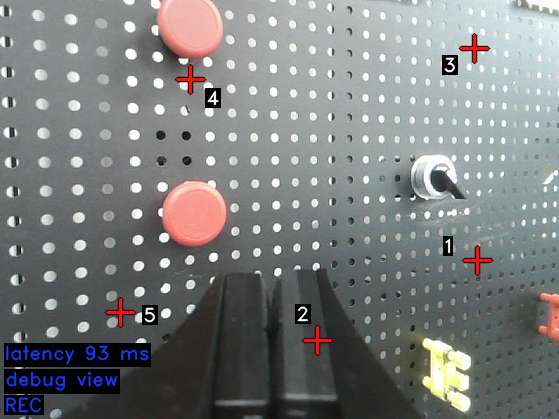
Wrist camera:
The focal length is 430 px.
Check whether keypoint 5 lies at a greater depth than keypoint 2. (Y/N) Y
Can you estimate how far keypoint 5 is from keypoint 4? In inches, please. 6.0
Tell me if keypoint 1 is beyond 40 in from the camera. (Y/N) N
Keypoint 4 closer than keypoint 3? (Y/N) Y
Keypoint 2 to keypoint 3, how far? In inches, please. 15.2
